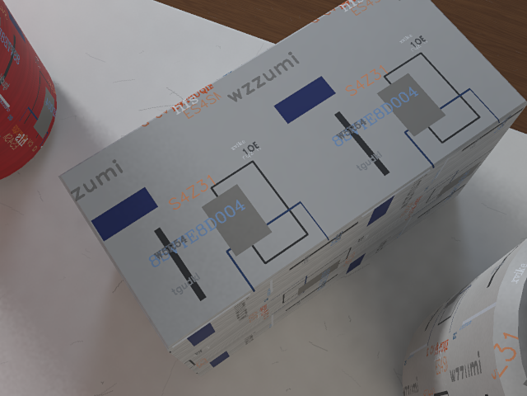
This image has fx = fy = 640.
Operator: What's the camera's distance to the spot at pixel [494, 332] in centimetres? Answer in JSON.
Robot: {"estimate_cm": 13.3}
Operator: What's the camera's distance to the spot at pixel [353, 27] in centimetres? Answer in JSON.
Robot: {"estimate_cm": 19.3}
Operator: What's the camera's distance to the box @ [291, 171] in centimetres? Answer in JSON.
Robot: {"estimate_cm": 17.8}
Operator: What's the camera's distance to the spot at pixel [398, 43] in centimetres? Answer in JSON.
Robot: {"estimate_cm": 19.1}
Operator: What's the camera's distance to the spot at pixel [151, 283] in centimetres? Answer in JSON.
Robot: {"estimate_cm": 16.7}
Operator: What's the camera's distance to the spot at pixel [439, 21] in centimetres? Answer in JSON.
Robot: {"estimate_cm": 19.4}
Operator: Tell me the distance between the spot at pixel [2, 197] and the box @ [291, 171]. Measure in centimetres. Answer in JSON.
Robot: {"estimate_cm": 14.0}
Operator: What depth would a depth sensor at the camera report for the spot at pixel [461, 319] in centimetres? Answer in JSON.
Robot: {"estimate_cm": 16.1}
